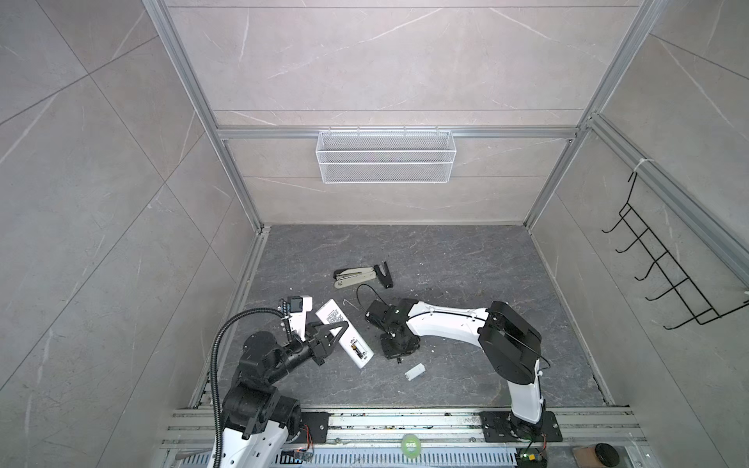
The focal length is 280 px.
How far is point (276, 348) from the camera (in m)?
0.529
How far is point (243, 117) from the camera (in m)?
0.913
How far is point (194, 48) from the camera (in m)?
0.765
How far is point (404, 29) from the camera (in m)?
0.728
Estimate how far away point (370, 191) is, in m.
1.143
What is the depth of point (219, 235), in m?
0.983
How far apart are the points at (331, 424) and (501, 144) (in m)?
1.024
